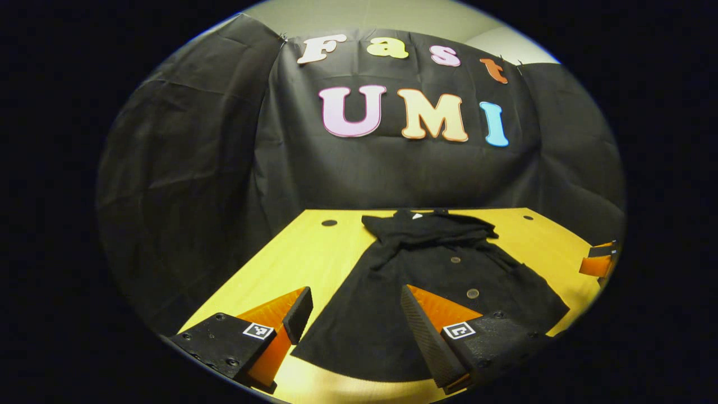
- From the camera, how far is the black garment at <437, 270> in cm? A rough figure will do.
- About 28 centimeters.
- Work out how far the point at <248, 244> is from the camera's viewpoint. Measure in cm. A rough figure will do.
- 65 centimeters.
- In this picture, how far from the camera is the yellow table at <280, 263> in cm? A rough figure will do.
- Depth: 32 centimeters.
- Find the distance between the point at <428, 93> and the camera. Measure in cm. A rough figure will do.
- Around 64 centimeters.
